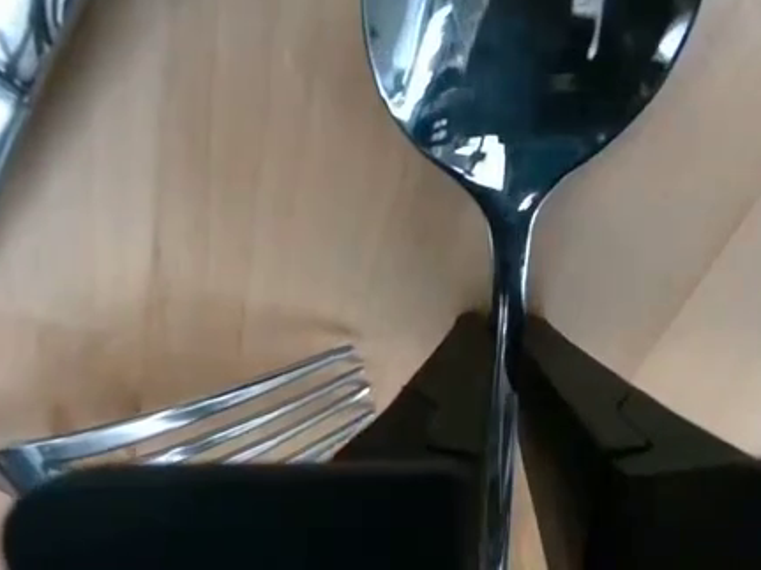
Question: To swap the places of the fork at pixel x=170, y=420 and the spoon at pixel x=528, y=43, which way in the image must the fork at pixel x=170, y=420 move, left or right?
(a) right
(b) left
Answer: (a) right

Question: If the fork at pixel x=170, y=420 and the spoon at pixel x=528, y=43 were packed in a box in reverse order from how the photo shows them, which side would the spoon at pixel x=528, y=43 be on, left or right?
(a) left
(b) right
Answer: (a) left

Question: In a depth visualization where nearer surfaces are drawn brighter, which would appear darker, the fork at pixel x=170, y=420 or the spoon at pixel x=528, y=43?
(a) the fork
(b) the spoon
Answer: (a) the fork

